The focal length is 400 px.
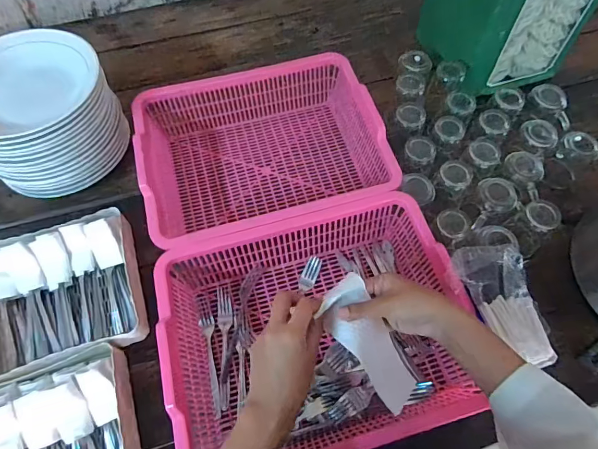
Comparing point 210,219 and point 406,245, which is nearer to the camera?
point 406,245

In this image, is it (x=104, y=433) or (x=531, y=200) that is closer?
(x=104, y=433)

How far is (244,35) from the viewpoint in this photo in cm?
93.4

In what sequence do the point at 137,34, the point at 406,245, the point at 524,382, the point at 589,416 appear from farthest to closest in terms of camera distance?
the point at 137,34 → the point at 406,245 → the point at 524,382 → the point at 589,416

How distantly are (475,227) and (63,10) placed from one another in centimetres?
104.5

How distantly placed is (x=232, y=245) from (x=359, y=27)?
0.606 meters

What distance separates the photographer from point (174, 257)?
57.6cm

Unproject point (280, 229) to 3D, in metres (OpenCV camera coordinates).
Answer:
(-0.030, 0.008, 0.661)

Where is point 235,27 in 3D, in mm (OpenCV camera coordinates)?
(-149, -464, 949)

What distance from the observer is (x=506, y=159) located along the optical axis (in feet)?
2.158

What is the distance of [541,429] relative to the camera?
0.362 m

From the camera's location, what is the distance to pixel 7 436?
1.695 ft

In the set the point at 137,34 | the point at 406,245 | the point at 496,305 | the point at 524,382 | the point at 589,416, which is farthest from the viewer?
the point at 137,34

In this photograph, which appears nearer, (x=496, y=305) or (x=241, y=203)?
(x=496, y=305)

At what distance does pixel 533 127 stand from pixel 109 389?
0.770 meters

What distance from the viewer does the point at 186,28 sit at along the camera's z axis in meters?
0.952

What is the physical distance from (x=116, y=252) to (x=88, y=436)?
0.249 meters

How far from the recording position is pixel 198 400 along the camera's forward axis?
0.529 meters

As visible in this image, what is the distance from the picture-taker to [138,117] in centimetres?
67.7

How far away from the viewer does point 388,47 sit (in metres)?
0.889

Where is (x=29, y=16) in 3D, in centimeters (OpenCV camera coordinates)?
(-63.5, -49.1, 96.1)

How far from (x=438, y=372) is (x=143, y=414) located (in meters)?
0.426

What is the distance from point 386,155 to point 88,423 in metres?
0.564
